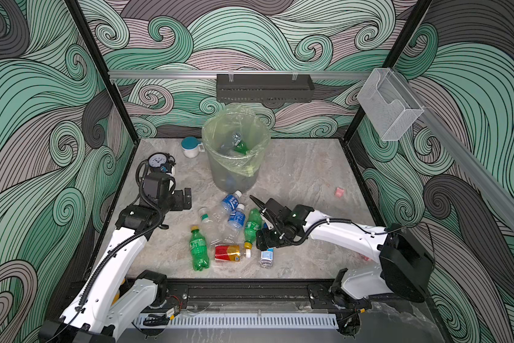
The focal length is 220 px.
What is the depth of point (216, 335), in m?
0.685
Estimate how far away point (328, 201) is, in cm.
99.5
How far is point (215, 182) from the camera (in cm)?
104.5
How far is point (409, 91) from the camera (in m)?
0.809
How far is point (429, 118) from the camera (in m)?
0.731
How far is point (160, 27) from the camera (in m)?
0.844
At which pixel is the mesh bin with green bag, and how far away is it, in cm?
(238, 173), 84.5 cm
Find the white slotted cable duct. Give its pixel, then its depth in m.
(177, 322), 0.709 m
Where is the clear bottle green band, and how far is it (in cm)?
(212, 230), 89.4 cm
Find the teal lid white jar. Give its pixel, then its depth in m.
(191, 147), 1.093 m
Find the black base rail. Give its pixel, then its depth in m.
(209, 294), 0.765 m
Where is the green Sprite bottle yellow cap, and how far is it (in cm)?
(199, 256), 78.4 cm
